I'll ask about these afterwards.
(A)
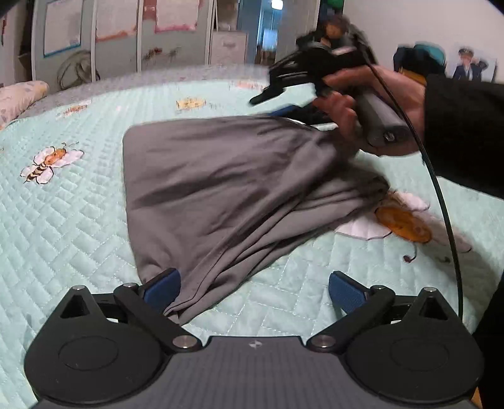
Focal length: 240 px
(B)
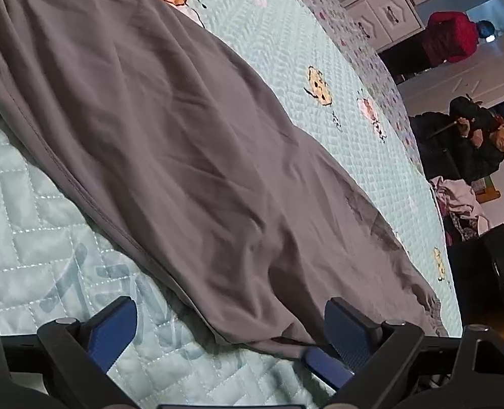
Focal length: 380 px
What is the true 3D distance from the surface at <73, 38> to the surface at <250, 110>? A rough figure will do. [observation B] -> 19cm
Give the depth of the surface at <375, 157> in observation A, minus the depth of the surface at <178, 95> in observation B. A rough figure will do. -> 13cm
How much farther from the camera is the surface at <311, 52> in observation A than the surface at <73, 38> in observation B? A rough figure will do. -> 5cm
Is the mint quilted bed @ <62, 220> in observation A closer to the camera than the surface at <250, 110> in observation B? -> yes
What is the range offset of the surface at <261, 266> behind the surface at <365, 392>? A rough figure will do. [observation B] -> 17cm
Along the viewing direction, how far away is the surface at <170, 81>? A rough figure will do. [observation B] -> 23cm
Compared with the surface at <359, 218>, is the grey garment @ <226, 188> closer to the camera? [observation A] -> yes
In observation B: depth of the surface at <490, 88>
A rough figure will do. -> 250cm
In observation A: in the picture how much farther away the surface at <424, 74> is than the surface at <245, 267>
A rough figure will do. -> 86cm
